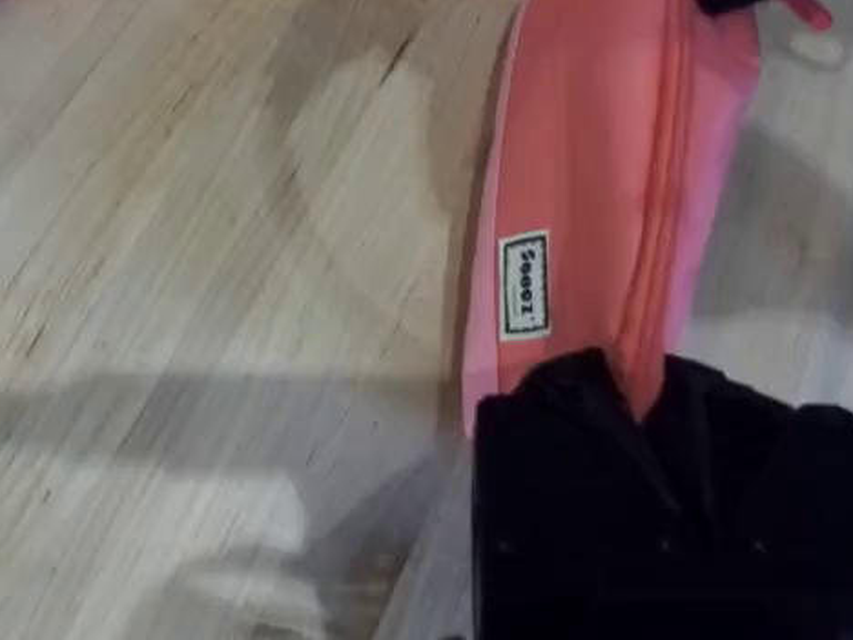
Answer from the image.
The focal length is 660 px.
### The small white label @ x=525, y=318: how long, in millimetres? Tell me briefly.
Lengthwise, the small white label @ x=525, y=318 comes in at around 34 millimetres.

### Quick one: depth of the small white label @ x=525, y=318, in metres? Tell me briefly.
Measured from the camera, the small white label @ x=525, y=318 is 0.211 metres away.

